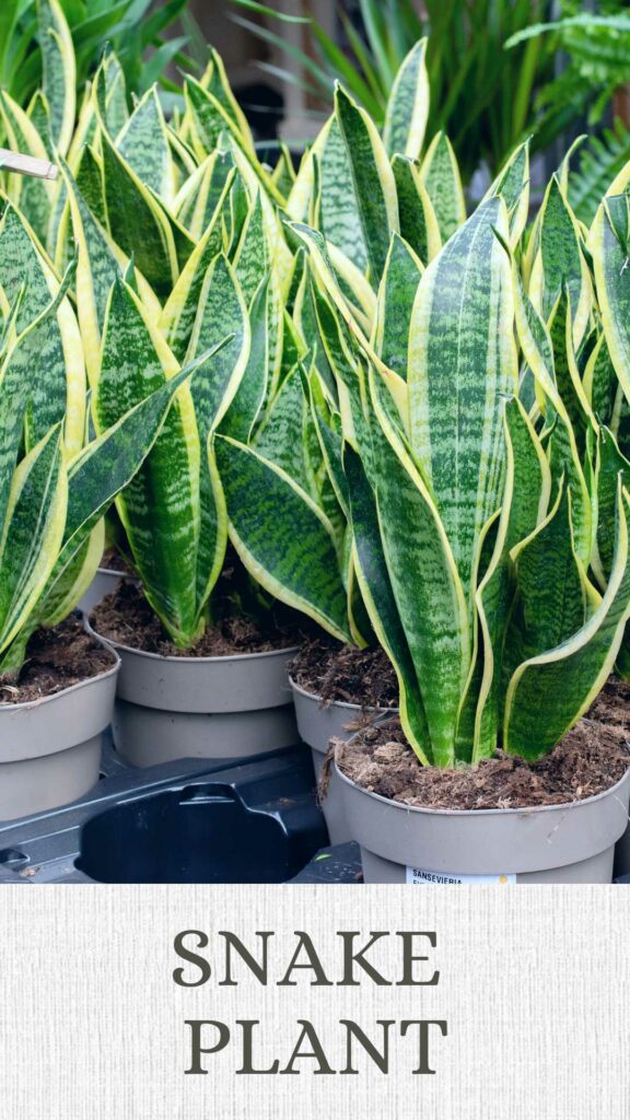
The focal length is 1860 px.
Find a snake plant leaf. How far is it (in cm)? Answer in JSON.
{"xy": [464, 378], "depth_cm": 91.4}
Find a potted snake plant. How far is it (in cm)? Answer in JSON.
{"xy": [175, 490], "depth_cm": 104.0}
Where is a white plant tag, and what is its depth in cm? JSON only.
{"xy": [452, 878], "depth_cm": 90.8}
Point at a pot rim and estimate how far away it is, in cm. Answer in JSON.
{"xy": [186, 660], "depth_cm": 109.2}
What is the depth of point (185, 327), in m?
1.107
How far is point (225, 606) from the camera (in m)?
1.156
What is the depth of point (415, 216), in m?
1.084
